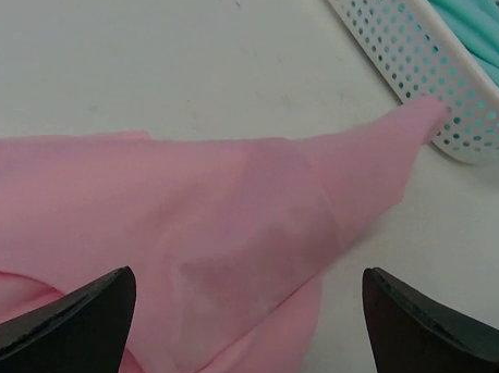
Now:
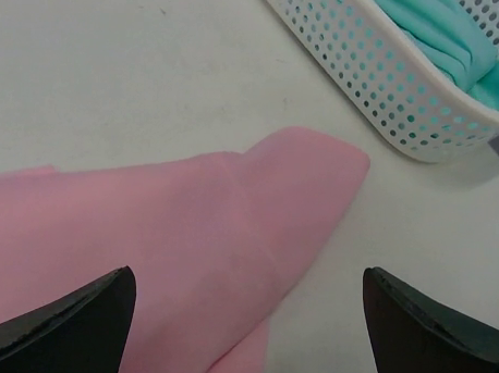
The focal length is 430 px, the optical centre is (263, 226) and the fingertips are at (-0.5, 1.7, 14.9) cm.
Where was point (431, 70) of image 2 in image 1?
[482, 75]
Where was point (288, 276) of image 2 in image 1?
[342, 244]
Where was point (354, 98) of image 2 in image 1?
[404, 98]
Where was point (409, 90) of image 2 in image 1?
[458, 94]
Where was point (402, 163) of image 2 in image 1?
[444, 162]
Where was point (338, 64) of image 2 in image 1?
[392, 66]
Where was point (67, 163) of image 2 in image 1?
[156, 132]
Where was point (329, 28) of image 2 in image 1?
[388, 32]
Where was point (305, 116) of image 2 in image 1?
[358, 111]
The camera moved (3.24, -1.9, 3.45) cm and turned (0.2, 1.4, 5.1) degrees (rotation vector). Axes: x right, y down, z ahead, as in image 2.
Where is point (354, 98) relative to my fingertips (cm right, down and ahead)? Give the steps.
Same point in image 1: (404, 98)
Lens distortion: small
Without the rotation = (404, 98) rotated by (-0.2, -1.4, -5.1) degrees = (381, 89)
Parallax in x = 381 − 354 = 27 px
Pixels from centre = 381 − 263 = 118 px
Depth = (focal length × move right − pixels from centre × move ahead) ÷ parallax = (430 × 3.24 − 118 × 3.45) ÷ 27 = (1393.2 − 407.1) ÷ 27 = 986.1 ÷ 27 = 36.5 cm
Right of the camera = (x − centre x) × depth ÷ focal length = (354 − 263) × 36.5 ÷ 430 = 7.7 cm
Down from the camera = (y − centre y) × depth ÷ focal length = (98 − 226) × 36.5 ÷ 430 = -10.9 cm
From the fingertips = (right, down, depth) − fingertips = (7.7, -10.9, 36.5) − (-0.5, 1.7, 14.9) = (8.2, -12.6, 21.6) cm
Would closing now pinch that exact spot? no
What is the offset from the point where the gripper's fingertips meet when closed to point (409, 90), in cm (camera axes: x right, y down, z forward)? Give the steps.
Same point in image 1: (458, 94)
Lens distortion: small, but the point shifts too little to triangulate reliably
Depth by eye ≈ 30.8 cm
Right of the camera = (x − centre x) × depth ÷ focal length = (409 − 263) × 30.8 ÷ 430 = 10.5 cm
Down from the camera = (y − centre y) × depth ÷ focal length = (90 − 226) × 30.8 ÷ 430 = -9.7 cm
From the fingertips = (right, down, depth) − fingertips = (10.5, -9.7, 30.8) − (-0.5, 1.7, 14.9) = (11.0, -11.4, 15.9) cm
Would closing now pinch that exact spot? no
